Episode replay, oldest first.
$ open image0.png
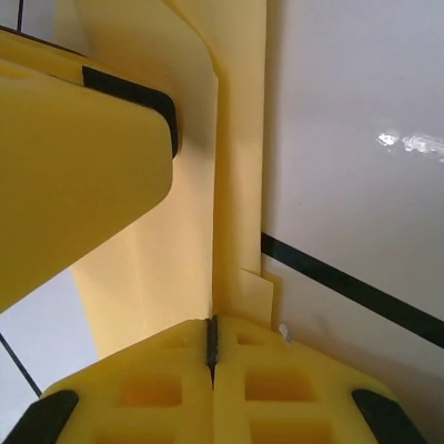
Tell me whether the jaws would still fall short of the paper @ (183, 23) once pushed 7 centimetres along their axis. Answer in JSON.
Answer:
{"value": false}
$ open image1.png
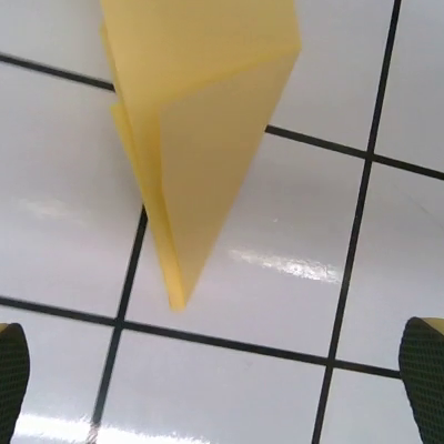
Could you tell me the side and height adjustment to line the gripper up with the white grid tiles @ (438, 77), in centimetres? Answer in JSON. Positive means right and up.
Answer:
{"right_cm": 11.8, "up_cm": 2.0}
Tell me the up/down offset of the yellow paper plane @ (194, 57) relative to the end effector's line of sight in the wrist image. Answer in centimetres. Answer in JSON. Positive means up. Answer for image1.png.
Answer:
{"up_cm": 3.4}
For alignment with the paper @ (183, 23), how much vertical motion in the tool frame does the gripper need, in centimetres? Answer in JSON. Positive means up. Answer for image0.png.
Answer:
{"up_cm": 6.1}
